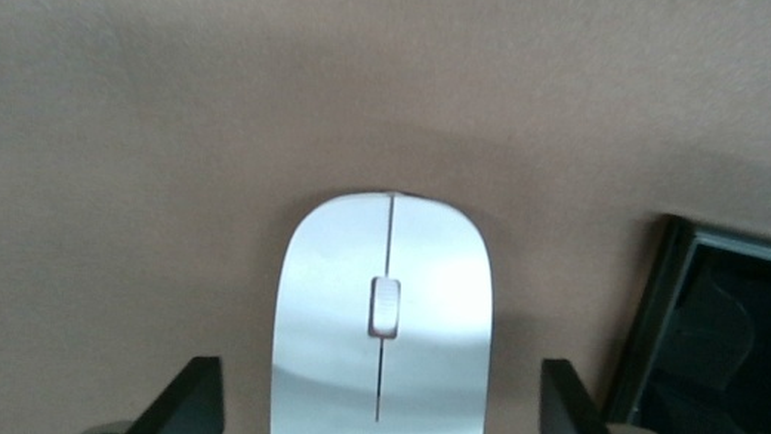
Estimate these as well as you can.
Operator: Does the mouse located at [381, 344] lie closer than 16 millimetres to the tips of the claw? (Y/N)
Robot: N
